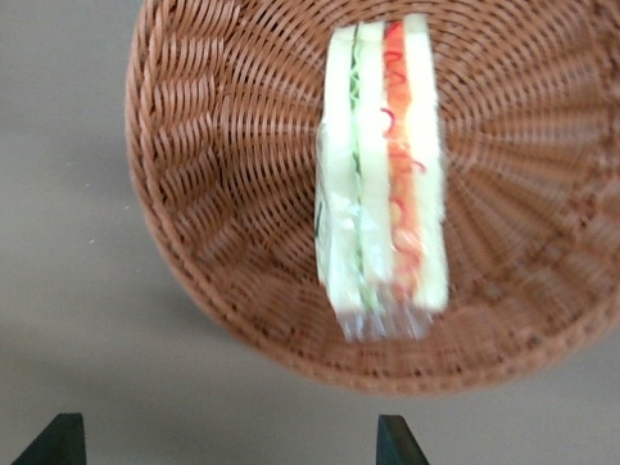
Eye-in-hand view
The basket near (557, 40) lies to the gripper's right.
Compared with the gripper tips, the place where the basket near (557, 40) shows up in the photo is higher.
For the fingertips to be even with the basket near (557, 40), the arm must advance 11.8 centimeters.
